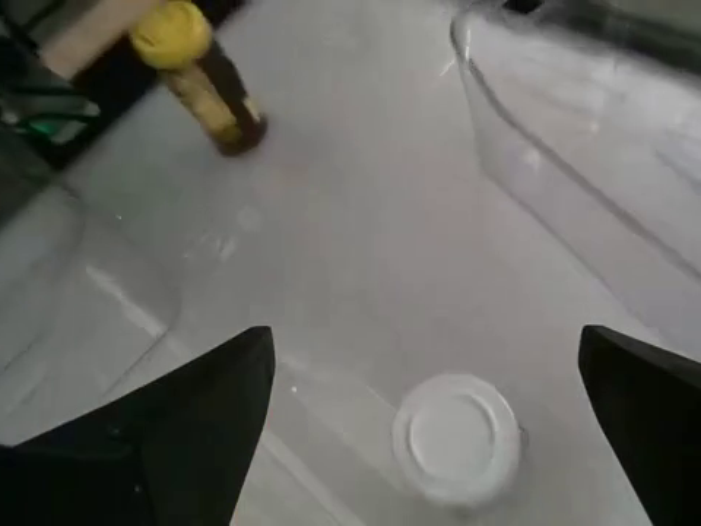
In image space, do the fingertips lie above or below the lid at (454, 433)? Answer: above
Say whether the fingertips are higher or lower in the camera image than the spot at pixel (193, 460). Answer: higher
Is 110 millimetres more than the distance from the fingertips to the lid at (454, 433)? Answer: yes
